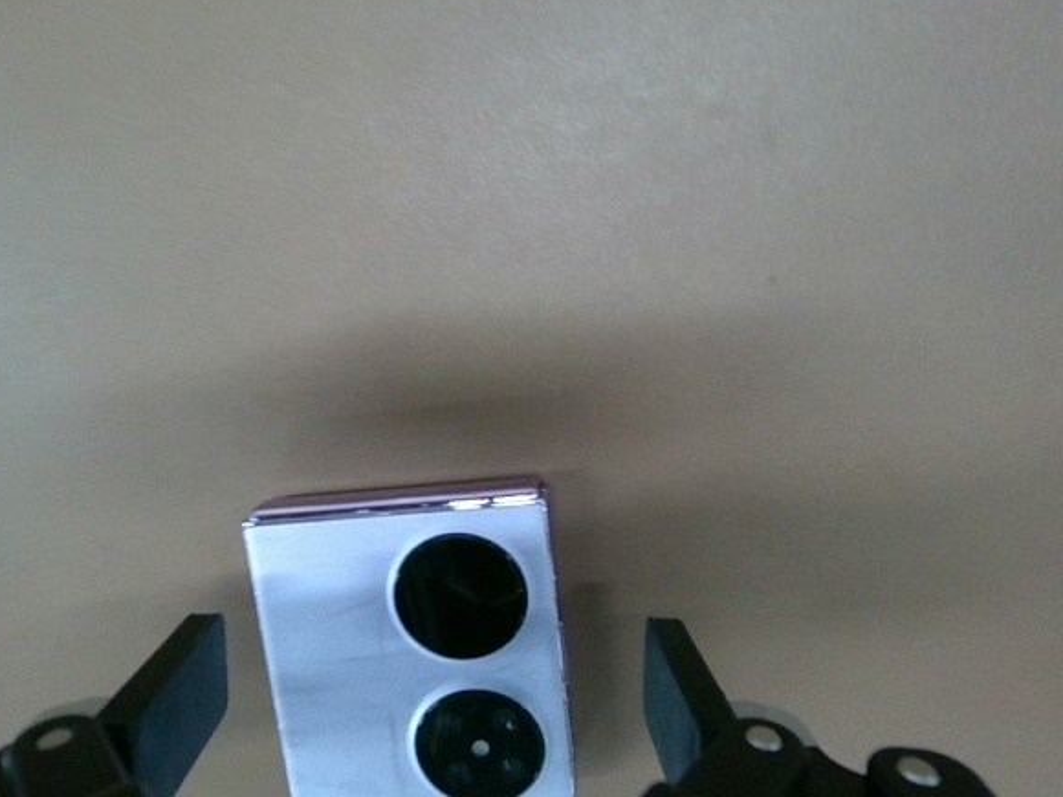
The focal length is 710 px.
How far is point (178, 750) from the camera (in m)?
0.128
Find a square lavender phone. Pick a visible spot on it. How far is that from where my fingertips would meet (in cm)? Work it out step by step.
Where the fingertips would meet: pixel (437, 633), depth ≈ 16.4 cm
Square lavender phone: pixel (409, 600), depth ≈ 16.9 cm
Forward = object depth − fingertip depth = 16.9 − 16.4 = 0.5 cm
Right of the fingertips ≈ -0.7 cm
Down from the fingertips ≈ -0.6 cm
Distance = √(forward² + right² + down²) = √(0.5² + (-0.7)² + (-0.6)²) = 1.0 cm
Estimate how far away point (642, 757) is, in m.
0.187
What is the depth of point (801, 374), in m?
0.169
